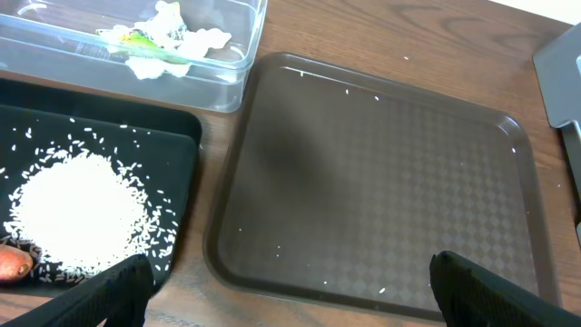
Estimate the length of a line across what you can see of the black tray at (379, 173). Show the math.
Real size ≈ 42.1 cm
Opposite edges: (228, 161), (549, 245)
Size in the image = √((549 - 228)² + (245 - 161)²) = 332 px
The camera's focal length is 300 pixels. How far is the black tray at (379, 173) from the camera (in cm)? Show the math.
Depth = focal length · real size / size in the image = 300 · 42.1 / 332 = 38.0 cm
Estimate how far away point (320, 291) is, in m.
0.305
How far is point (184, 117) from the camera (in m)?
0.320
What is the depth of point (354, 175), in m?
0.362
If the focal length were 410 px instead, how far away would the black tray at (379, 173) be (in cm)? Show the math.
Depth = focal length · real size / size in the image = 410 · 42.1 / 332 = 52.0 cm
